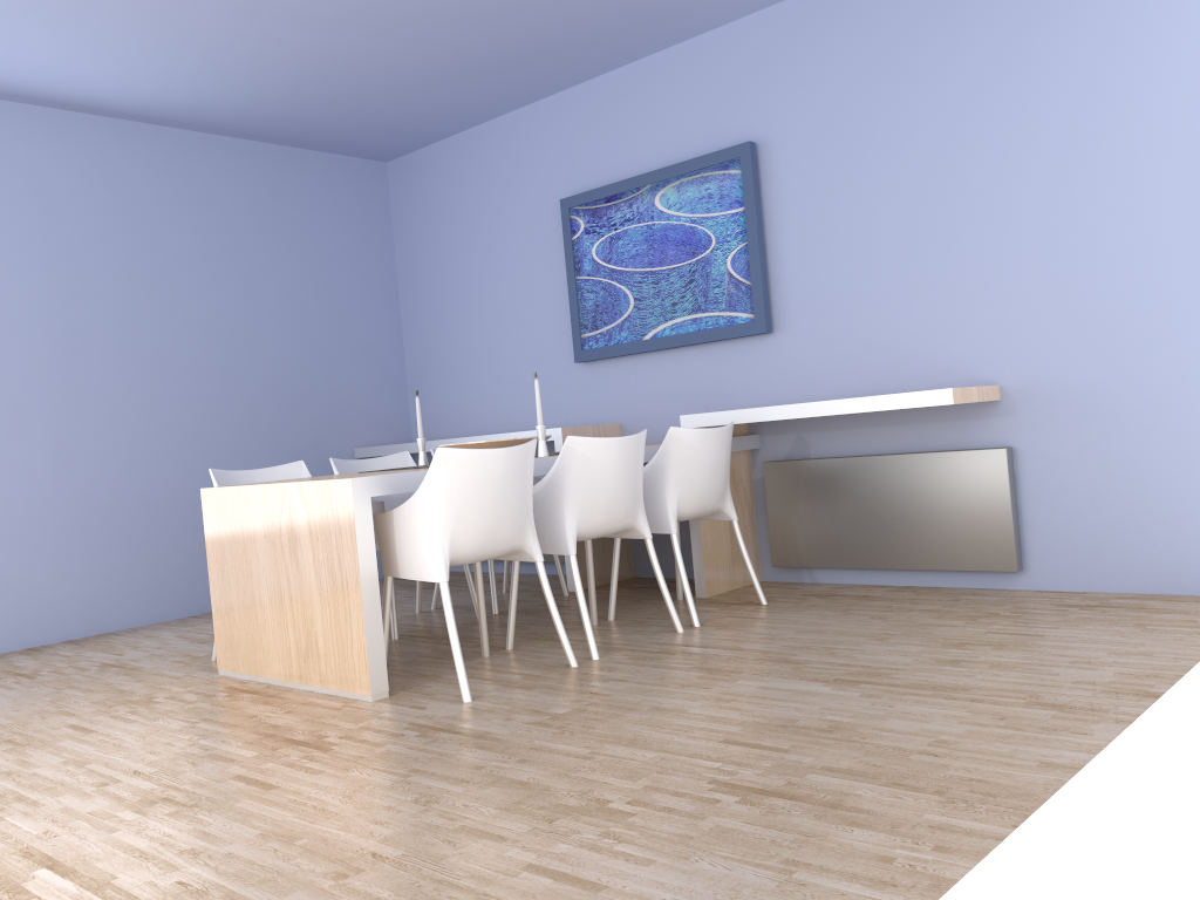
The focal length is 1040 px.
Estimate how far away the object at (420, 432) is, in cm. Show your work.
Opposite edges: (418, 390), (422, 466)
Actual size ≈ 33.6 cm
Size in pixels = √((422 − 418)² + (466 − 390)²) = 76 px
Depth = focal length × actual size ÷ size in pixels = 1040 × 33.6 ÷ 76 = 459.8 cm
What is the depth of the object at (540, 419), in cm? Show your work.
Opposite edges: (536, 371), (540, 457)
Actual size ≈ 33.9 cm
Size in pixels = √((540 − 536)² + (457 − 371)²) = 86 px
Depth = focal length × actual size ÷ size in pixels = 1040 × 33.9 ÷ 86 = 410.0 cm
